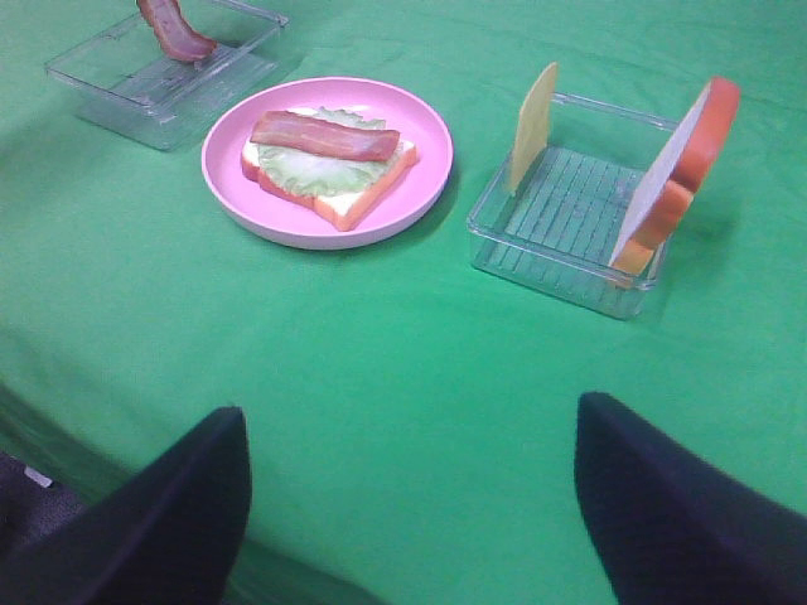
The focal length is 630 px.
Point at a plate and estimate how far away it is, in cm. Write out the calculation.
Pixel: (275, 219)
Edges: (202, 163), (450, 163)
Apparent size = 450 - 202 = 248 px
Physical size ≈ 20.1 cm
Depth = focal length * physical size / apparent size = 630 * 20.1 / 248 = 51.1 cm
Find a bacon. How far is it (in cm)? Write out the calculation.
Pixel: (320, 138)
Edges: (256, 124), (395, 149)
Apparent size = sqrt((395 - 256)^2 + (149 - 124)^2) = 141 px
Physical size ≈ 12.0 cm
Depth = focal length * physical size / apparent size = 630 * 12.0 / 141 = 53.6 cm
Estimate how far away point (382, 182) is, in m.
0.51
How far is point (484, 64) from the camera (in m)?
0.66
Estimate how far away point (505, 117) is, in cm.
60.0
